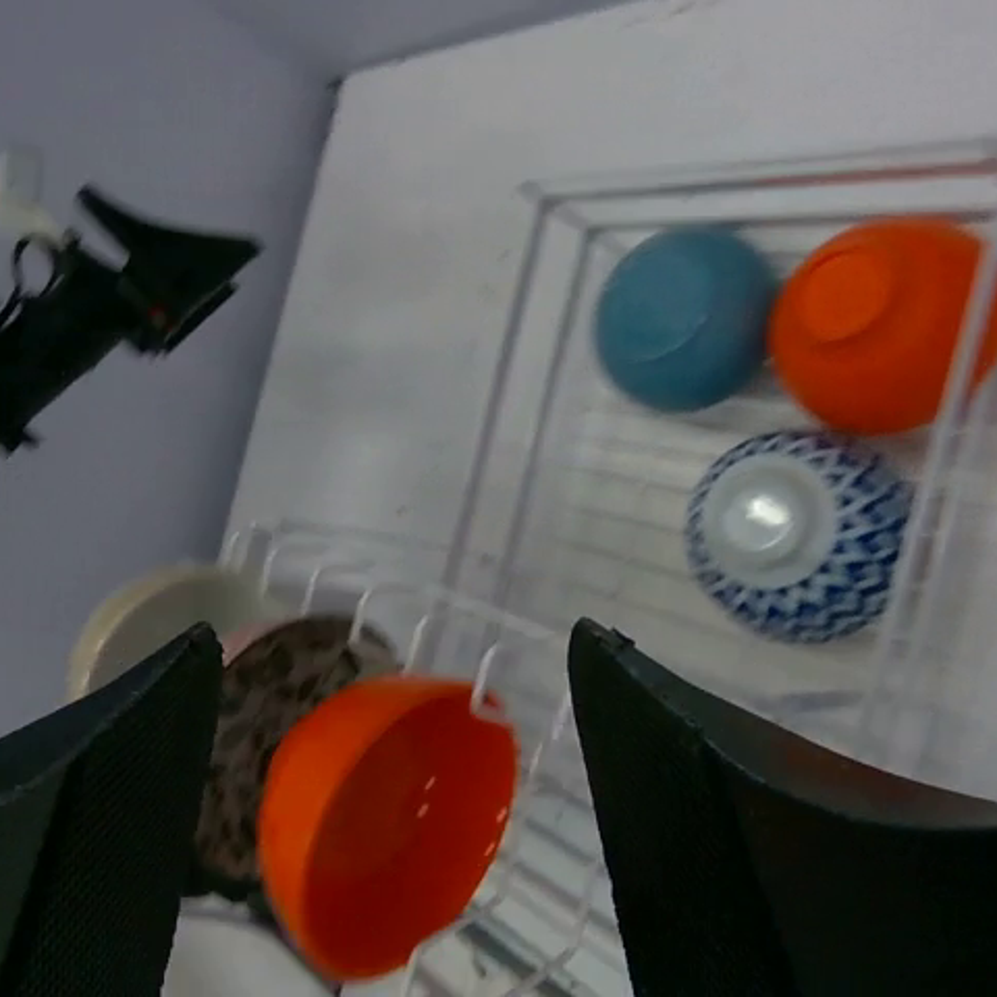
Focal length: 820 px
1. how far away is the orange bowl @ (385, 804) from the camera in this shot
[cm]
Around 31.5 centimetres.
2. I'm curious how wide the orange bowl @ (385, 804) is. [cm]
Approximately 9.6 centimetres.
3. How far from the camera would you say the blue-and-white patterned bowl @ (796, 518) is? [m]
I'd say 0.392 metres.
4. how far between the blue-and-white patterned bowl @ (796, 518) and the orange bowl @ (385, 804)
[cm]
That's roughly 23.8 centimetres.
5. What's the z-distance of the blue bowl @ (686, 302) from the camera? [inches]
The blue bowl @ (686, 302) sits about 18.2 inches away.
